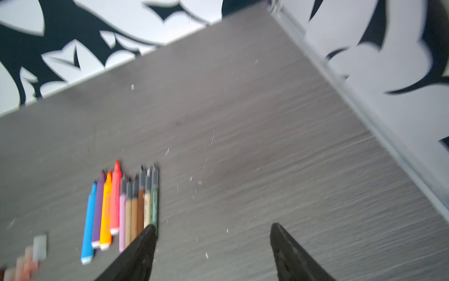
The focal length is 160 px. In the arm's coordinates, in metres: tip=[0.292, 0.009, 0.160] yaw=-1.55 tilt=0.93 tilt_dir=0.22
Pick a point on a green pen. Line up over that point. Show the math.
Green pen: pixel (155, 177)
Going straight down, the gripper lands at: (240, 225)
Gap right in the picture ≈ -0.147 m
Gap up in the picture ≈ 0.072 m
Picture right, in the arm's axes = (cos(yaw), sin(yaw)) = (cos(-1.55), sin(-1.55)) = (0.021, -1.000)
Picture up, in the arm's axes = (-sin(yaw), cos(yaw)) = (1.000, 0.021)
Move = gap right · picture right + gap up · picture up = -0.147 · (0.021, -1.000) + 0.072 · (1.000, 0.021) = (0.069, 0.149) m
New position = tip + move = (0.292, 0.009) + (0.069, 0.149) = (0.361, 0.158) m
Length of the move = √(0.069² + 0.149²) = 0.164 m
Already lined up (within 0.02 m)? 0.164 ≥ 0.02, so no
